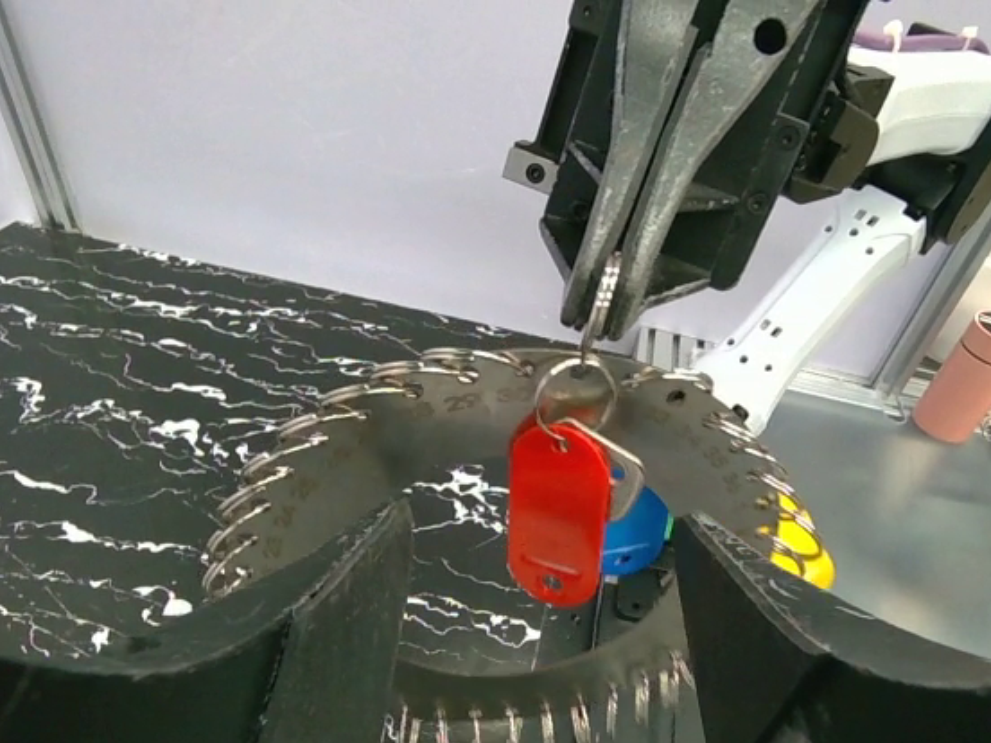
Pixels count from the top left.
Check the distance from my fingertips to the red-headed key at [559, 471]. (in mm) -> 13 millimeters
